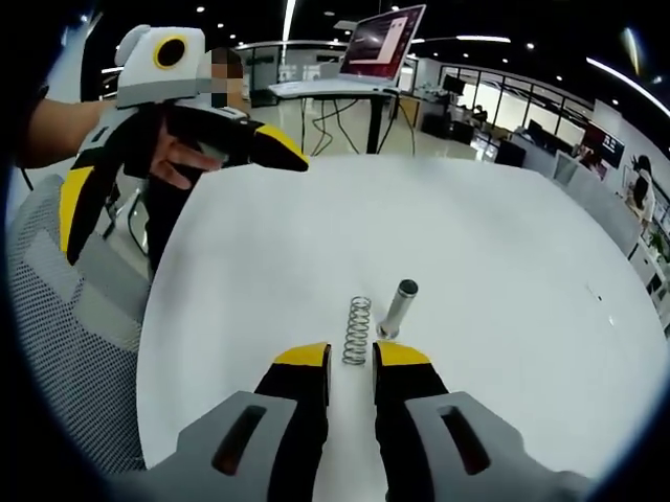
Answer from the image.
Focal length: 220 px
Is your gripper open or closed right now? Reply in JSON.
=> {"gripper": "open"}
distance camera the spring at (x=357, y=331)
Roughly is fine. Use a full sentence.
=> Measured from the camera, the spring at (x=357, y=331) is 6in away.
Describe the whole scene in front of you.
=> I'm looking at a white table in an office, with a wire spring and a metal pin lying near my gripper's jaws. On the left, a person's hand is holding another gripper with black and yellow fingers. Behind the table are a screen on a stand, some desks and large windows.
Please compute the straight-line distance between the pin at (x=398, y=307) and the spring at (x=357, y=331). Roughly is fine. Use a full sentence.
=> From the pin at (x=398, y=307) to the spring at (x=357, y=331) it is 2in.
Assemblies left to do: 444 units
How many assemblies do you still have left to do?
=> 444 units
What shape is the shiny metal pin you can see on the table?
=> It is a slim cylinder with a wider end.
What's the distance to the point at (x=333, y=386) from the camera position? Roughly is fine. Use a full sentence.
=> From the viewpoint of this photo, the point at (x=333, y=386) is 5in away.
